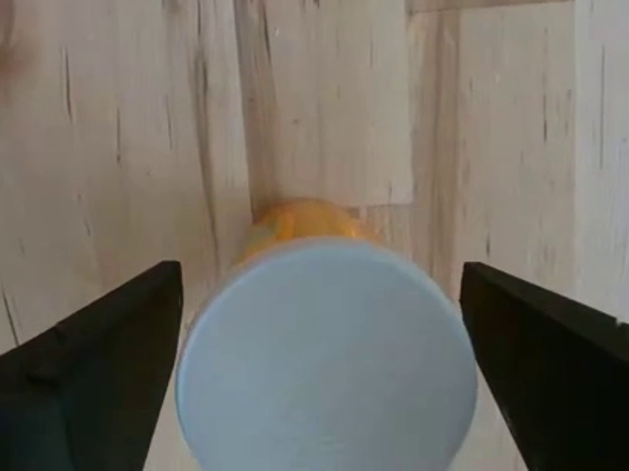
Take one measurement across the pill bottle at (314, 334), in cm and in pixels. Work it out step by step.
Real size: about 4.0 cm
Edges: (187, 334), (467, 334)
Size in pixels = 467 - 187 = 280 px
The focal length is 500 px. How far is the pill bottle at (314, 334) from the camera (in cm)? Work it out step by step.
Distance from the camera = focal length * real size / size in pixels = 500 * 4.0 / 280 = 7.1 cm
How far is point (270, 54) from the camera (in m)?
0.130
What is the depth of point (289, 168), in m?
0.134
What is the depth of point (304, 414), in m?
0.071
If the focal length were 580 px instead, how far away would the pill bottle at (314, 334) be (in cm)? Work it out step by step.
Distance from the camera = focal length * real size / size in pixels = 580 * 4.0 / 280 = 8.3 cm
